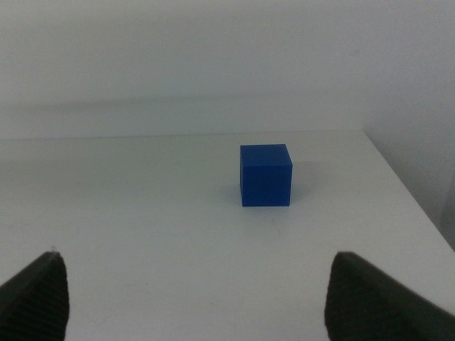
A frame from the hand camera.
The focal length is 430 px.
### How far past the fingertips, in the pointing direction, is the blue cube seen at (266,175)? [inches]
12.1 in more.

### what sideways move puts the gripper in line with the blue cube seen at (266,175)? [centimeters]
Estimate: 8.8 cm right.

